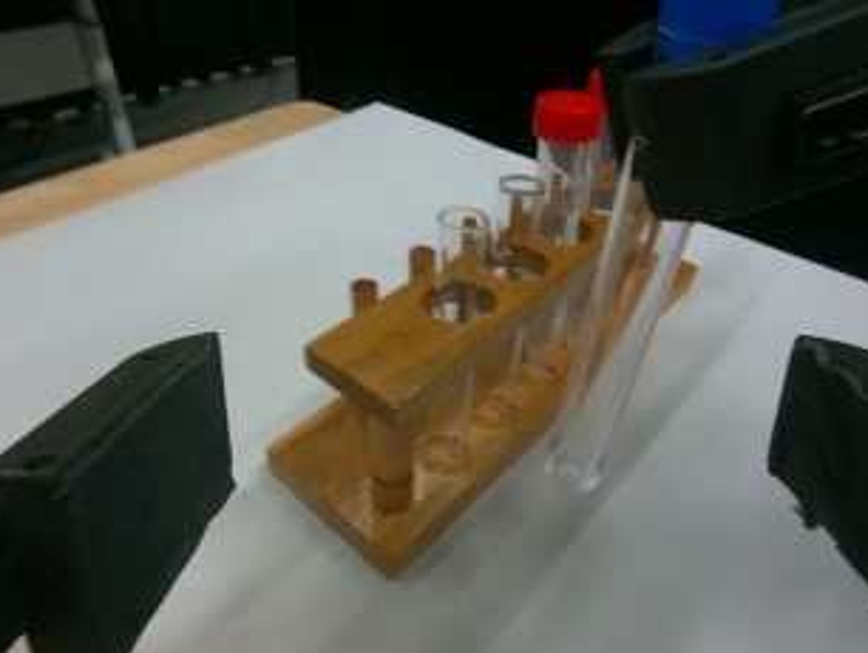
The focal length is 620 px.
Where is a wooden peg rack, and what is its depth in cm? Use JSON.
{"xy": [395, 356], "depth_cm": 16.8}
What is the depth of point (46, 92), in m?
1.495
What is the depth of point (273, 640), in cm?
19.2
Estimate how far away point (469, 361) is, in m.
0.176
